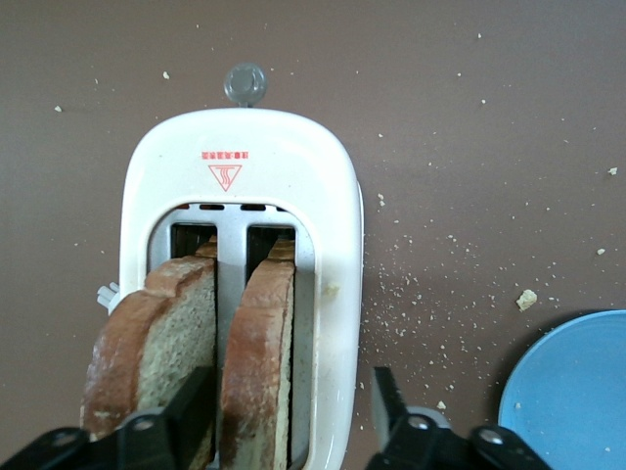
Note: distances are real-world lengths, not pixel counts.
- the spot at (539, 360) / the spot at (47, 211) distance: 48.3 centimeters
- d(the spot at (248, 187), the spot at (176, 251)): 5.6 centimeters
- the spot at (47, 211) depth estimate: 37.6 centimeters
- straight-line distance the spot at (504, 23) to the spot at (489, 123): 8.7 centimeters
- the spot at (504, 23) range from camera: 32.6 centimeters
